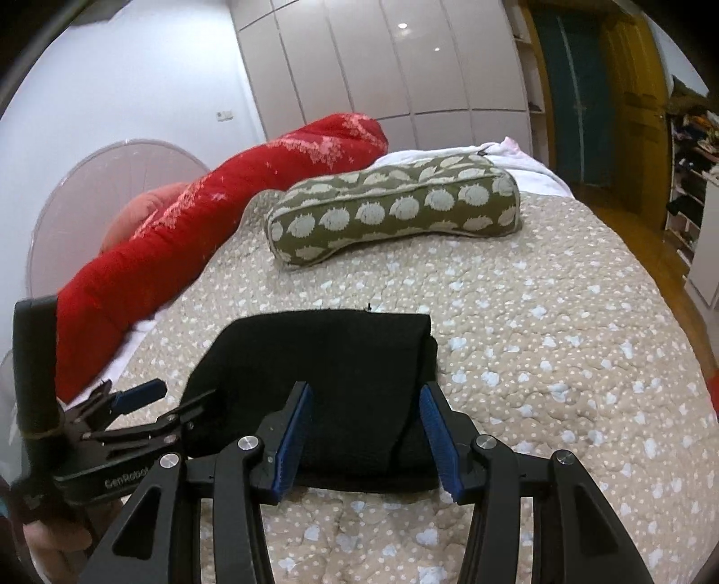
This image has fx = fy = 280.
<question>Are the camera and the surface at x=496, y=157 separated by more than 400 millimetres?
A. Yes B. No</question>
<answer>A.</answer>
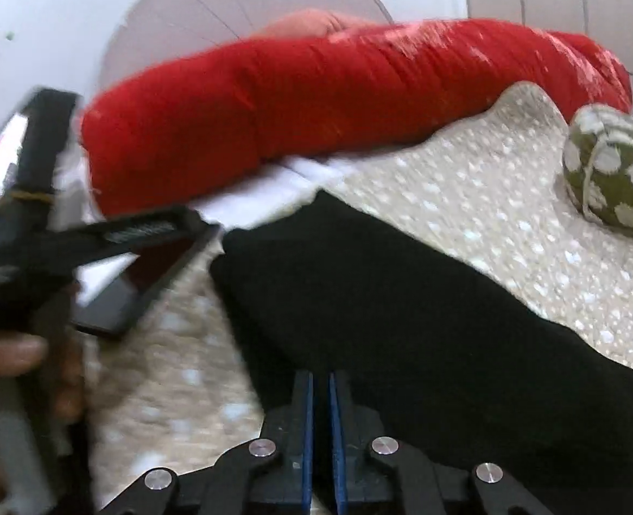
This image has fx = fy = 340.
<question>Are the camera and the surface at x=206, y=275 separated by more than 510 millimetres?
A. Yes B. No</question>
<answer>B.</answer>
